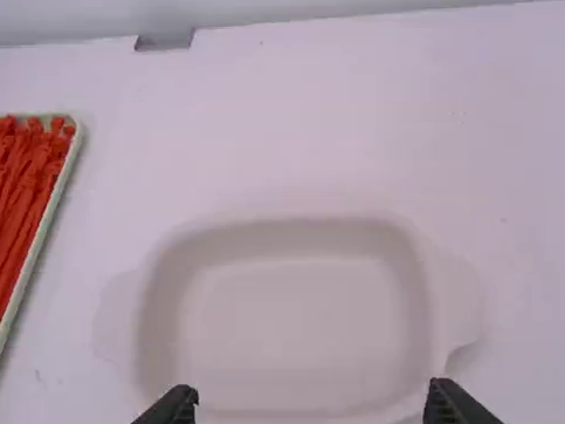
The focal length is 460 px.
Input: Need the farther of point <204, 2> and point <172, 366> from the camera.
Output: point <204, 2>
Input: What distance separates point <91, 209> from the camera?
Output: 40.2cm
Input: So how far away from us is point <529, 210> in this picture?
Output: 33.5cm
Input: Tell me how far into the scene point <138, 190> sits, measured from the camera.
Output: 40.6cm
